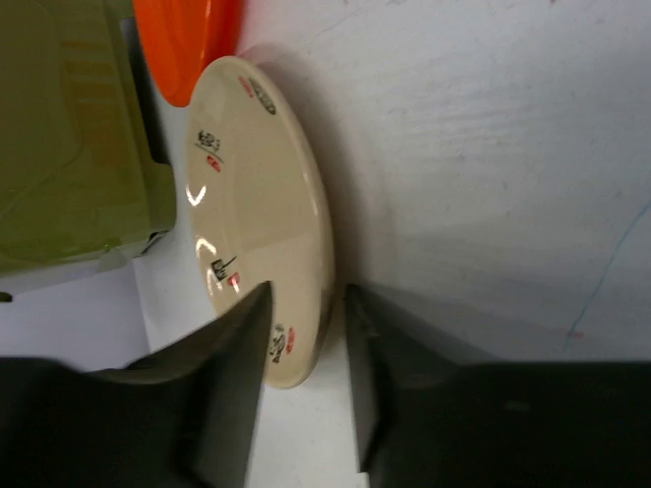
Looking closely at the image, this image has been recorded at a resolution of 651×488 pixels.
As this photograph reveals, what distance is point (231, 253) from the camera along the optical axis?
0.240 metres

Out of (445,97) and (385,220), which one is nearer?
(445,97)

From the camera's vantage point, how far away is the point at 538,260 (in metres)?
0.089

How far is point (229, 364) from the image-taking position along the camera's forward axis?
0.084 meters

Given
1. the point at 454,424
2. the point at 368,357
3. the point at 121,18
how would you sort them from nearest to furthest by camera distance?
the point at 454,424 → the point at 368,357 → the point at 121,18

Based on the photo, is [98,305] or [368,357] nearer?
[368,357]

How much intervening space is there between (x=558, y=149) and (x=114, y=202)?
322mm

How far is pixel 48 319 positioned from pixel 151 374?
734mm

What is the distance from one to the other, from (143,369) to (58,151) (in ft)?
0.938

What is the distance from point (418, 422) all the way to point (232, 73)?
0.528 feet

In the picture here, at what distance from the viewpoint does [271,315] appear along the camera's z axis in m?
0.160

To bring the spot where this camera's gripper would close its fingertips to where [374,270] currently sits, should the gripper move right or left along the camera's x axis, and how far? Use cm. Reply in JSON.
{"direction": "right", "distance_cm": 2.3}

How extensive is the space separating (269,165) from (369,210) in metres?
0.067

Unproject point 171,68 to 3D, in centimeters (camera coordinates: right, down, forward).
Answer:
(-9.5, -11.2, 24.3)

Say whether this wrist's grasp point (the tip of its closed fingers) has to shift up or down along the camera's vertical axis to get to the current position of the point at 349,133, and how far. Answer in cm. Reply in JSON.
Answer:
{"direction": "up", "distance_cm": 5.6}

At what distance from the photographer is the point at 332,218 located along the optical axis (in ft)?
0.503

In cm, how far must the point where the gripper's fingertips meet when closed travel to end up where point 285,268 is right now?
4.3

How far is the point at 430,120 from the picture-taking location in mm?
106

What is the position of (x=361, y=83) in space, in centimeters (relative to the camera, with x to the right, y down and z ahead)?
(1.1, -5.2, 12.5)

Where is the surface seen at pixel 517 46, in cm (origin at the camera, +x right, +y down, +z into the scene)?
(4.1, -4.3, 8.3)

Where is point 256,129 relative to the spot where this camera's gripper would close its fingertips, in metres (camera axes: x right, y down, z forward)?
(-0.025, -0.072, 0.033)

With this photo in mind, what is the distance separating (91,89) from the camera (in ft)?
0.986

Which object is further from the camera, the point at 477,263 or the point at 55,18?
the point at 55,18

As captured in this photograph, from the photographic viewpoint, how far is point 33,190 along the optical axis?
28.2 centimetres

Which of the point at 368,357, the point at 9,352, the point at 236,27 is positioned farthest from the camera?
the point at 9,352

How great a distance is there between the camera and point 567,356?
87 millimetres

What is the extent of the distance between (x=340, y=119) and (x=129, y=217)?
0.257 m
